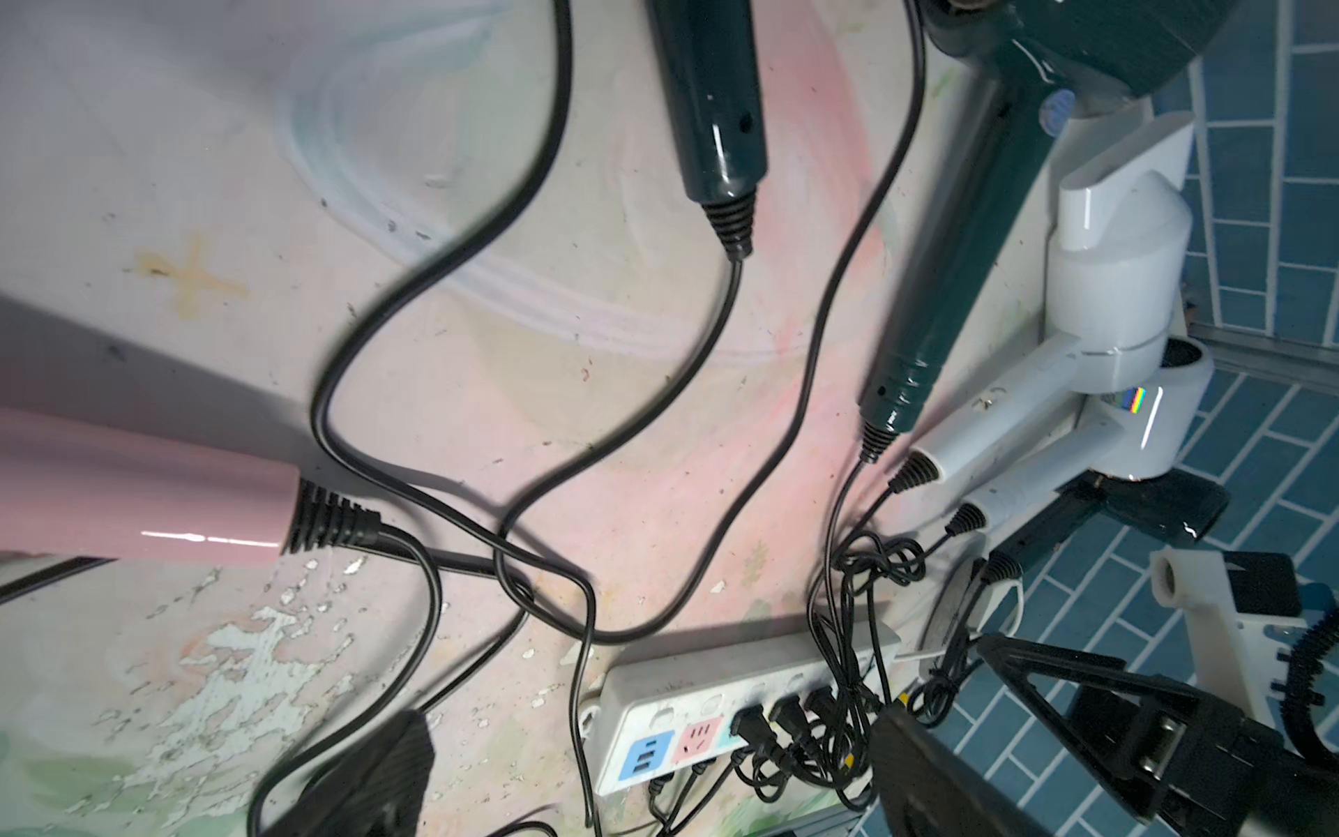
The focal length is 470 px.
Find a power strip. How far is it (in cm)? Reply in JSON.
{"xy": [671, 702], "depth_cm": 29.1}
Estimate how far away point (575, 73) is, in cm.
15.8
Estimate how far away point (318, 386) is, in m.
0.161
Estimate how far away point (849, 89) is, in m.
0.208
